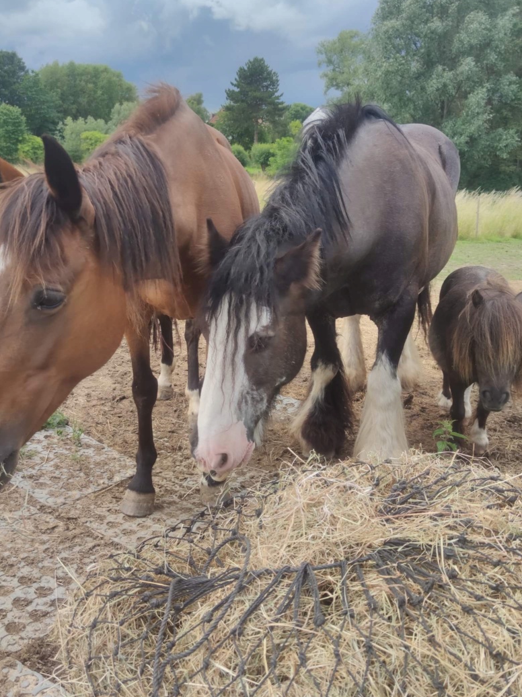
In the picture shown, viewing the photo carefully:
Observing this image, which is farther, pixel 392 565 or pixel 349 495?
pixel 349 495

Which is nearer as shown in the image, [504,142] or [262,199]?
[262,199]

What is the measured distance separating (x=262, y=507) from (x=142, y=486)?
1.42 metres

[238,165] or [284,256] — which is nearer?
[284,256]

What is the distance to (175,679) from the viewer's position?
4.00ft

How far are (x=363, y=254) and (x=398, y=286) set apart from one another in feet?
1.11

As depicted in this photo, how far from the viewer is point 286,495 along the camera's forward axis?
1.65 m

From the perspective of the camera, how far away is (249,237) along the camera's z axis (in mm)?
2335

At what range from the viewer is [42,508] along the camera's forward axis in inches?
112

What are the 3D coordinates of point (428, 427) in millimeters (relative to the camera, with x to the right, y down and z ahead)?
(1304, 613, 4091)

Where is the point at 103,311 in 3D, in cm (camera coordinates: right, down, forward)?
(-64, -15, 208)

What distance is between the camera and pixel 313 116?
3.60 m

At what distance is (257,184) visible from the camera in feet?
39.9

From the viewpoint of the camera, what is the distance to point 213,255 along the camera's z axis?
2.45m

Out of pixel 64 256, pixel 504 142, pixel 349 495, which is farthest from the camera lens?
pixel 504 142

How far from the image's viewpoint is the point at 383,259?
2.89 meters

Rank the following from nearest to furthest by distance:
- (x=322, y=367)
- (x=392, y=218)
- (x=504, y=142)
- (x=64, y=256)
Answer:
1. (x=64, y=256)
2. (x=392, y=218)
3. (x=322, y=367)
4. (x=504, y=142)

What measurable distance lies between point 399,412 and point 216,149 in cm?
197

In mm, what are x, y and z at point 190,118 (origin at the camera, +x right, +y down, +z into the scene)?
(-414, -1355, 3002)

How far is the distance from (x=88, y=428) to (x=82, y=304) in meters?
2.11

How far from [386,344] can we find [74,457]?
2.14 m

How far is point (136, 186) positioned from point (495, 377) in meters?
2.38

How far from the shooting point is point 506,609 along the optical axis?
1.20 metres
